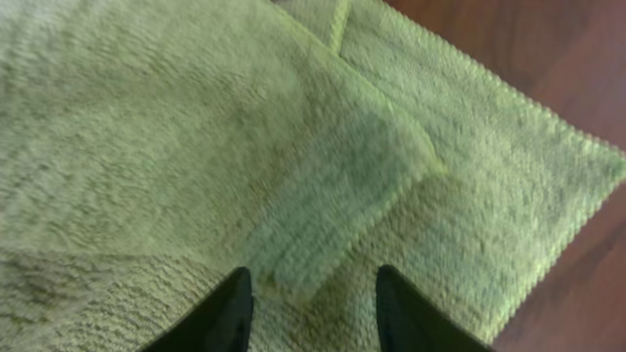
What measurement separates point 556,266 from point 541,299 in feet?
0.037

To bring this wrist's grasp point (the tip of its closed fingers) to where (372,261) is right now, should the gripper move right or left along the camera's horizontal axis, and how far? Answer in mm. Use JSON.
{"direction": "right", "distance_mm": 21}

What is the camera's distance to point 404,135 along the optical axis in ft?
0.343

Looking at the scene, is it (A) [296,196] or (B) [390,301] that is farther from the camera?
(A) [296,196]

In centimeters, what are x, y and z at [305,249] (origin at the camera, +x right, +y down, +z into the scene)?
(-0.2, 2.6, 10.9)

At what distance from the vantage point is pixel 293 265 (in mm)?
109

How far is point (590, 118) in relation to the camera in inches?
3.89

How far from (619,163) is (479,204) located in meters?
0.040

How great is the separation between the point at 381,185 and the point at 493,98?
0.153 feet

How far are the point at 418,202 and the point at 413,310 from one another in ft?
0.148

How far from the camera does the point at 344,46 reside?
0.116m

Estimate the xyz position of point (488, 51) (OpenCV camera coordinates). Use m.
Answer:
(0.061, -0.042, 0.107)

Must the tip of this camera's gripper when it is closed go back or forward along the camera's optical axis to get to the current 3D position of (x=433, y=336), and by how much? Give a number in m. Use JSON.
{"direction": "back", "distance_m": 0.038}

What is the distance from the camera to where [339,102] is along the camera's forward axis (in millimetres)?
106

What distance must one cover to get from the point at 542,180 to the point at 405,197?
0.139 ft

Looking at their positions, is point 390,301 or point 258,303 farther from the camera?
point 258,303

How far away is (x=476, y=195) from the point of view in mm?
101

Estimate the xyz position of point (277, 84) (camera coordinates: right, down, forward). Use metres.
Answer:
(-0.010, -0.029, 0.101)

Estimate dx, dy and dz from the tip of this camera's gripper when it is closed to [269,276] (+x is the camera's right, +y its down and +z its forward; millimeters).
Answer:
(-14, 0, 15)

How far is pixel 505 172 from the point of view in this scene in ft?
0.331

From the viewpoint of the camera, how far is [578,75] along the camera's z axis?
0.101 meters

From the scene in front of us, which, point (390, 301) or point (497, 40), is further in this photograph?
point (497, 40)

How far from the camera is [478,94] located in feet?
0.345

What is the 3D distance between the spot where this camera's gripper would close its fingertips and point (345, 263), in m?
0.018

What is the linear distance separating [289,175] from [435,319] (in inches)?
2.45
